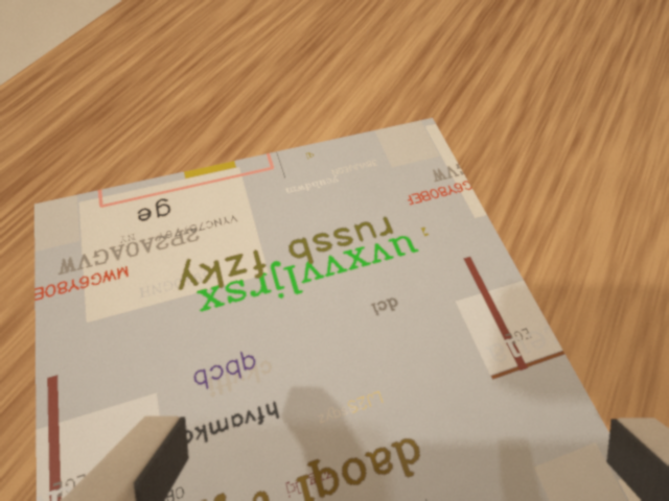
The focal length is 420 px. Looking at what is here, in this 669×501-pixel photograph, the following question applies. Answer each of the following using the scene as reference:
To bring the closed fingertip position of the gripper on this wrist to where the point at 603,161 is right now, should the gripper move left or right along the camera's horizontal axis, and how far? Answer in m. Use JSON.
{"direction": "right", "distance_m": 0.133}

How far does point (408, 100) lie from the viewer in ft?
0.795

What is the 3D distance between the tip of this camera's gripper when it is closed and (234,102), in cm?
19.9

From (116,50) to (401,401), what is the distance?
0.254 meters

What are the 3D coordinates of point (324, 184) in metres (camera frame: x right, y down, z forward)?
(-0.005, -0.034, 0.213)

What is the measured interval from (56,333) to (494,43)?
0.293m

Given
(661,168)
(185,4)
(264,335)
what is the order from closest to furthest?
(264,335) → (661,168) → (185,4)

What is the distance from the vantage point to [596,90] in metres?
0.254

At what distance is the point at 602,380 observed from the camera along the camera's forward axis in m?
0.174

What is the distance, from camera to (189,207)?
0.665 ft

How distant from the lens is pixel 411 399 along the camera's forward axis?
0.548ft

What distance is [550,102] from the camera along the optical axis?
247 mm

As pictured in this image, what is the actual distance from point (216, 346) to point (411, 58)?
20.5cm

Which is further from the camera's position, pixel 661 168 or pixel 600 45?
pixel 600 45

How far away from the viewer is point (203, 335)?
175 millimetres

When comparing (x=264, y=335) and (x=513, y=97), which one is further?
(x=513, y=97)

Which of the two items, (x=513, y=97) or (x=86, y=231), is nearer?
(x=86, y=231)

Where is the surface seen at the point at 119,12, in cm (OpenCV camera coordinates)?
(-13.8, -15.3, 26.6)

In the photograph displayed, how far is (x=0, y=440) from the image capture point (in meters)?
0.154

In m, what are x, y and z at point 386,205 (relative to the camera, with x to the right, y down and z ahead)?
(0.026, -0.023, 0.209)

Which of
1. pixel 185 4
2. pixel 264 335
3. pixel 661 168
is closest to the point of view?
pixel 264 335

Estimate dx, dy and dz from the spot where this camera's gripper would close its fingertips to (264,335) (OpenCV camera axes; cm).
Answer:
(-4.4, -1.1, 7.2)

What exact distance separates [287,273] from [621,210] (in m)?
0.174

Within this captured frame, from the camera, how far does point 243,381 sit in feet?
0.548

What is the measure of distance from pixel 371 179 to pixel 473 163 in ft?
0.186

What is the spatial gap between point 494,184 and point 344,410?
0.138 m
